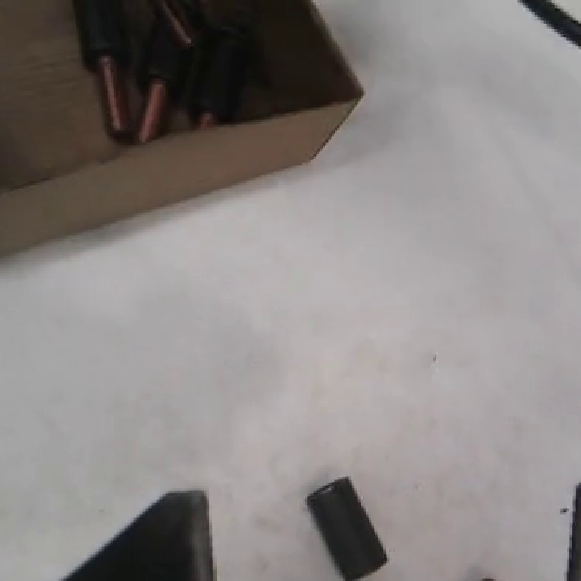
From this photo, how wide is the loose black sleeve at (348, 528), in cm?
Roughly 1.7 cm
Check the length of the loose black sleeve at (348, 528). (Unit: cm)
Roughly 3.5 cm
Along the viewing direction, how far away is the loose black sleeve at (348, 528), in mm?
Roughly 271 mm
